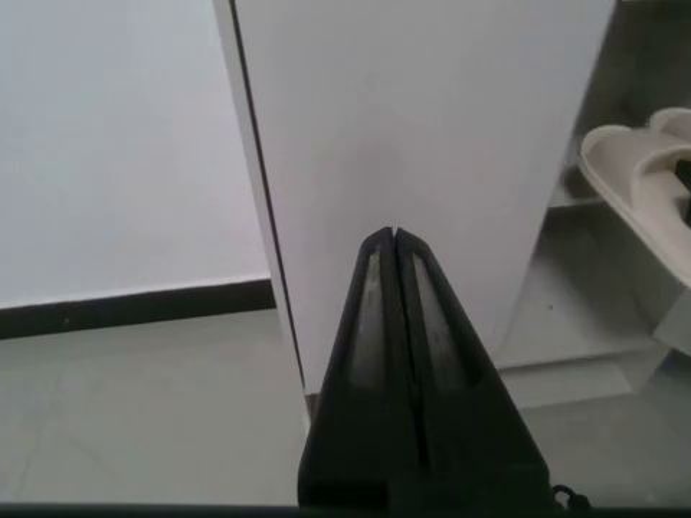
**Based on this photo, what's the distance between the point at (233, 449) and the floor near (85, 417)? Tell me briefly.**
About 209 millimeters, straight-line.

**Find the depth of the floor near (85, 417). Tell me briefly.**
626 millimeters or so.

**Which is at less depth: the point at (157, 75) or the point at (182, 464)? Tell me briefly.**
The point at (157, 75) is in front.

**how about the point at (557, 428), is it farther than 1000 millimeters from the camera
Yes or no?**
No

**What's the camera's distance to the point at (233, 449)? Tell me briefly.**
Maybe 592 millimeters.

**What distance is the point at (318, 305) from the camera at? Tell me briefly.**
Depth: 402 millimeters.

**What's nearer the camera in this picture, the point at (583, 64) or the point at (511, 304)? Tell me briefly.**
The point at (583, 64) is nearer.

